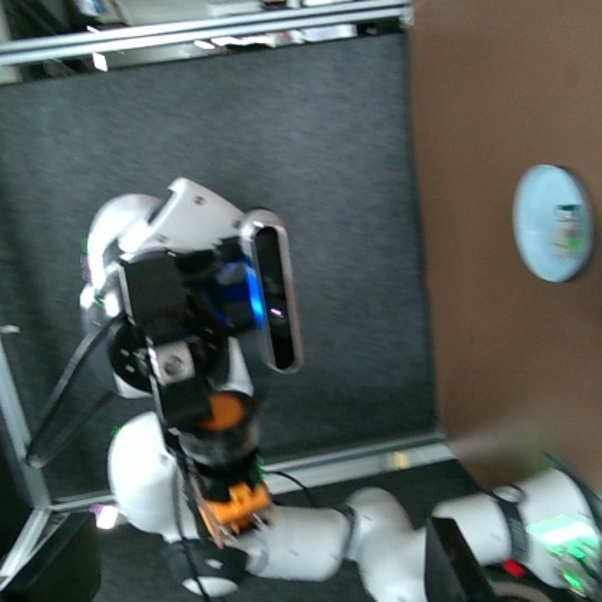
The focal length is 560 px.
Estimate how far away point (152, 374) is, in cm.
31.6
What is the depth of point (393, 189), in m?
1.52
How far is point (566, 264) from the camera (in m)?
0.85
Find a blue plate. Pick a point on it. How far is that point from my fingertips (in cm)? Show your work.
Where the fingertips would meet: at (266, 528), depth ≈ 16.4 cm
Blue plate: at (552, 212), depth ≈ 86.2 cm
Forward = object depth - fingertip depth = 86.2 - 16.4 = 69.8 cm
Right of the fingertips ≈ 40.1 cm
Down from the fingertips ≈ -23.8 cm
Straight-line distance = √(forward² + right² + down²) = √(69.8² + 40.1² + (-23.8)²) = 83.9 cm
